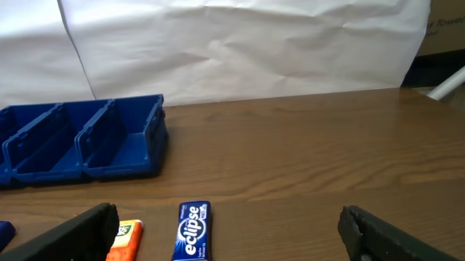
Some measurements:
> The gripper should line up with the orange box at column 123, row 251; which way should it move sideways?
left
> is the blue pack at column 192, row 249 right of your jaws? Yes or no?
no
> Would moving the gripper ahead by 10 cm leave its fingertips short of the blue pack? Yes or no?
no
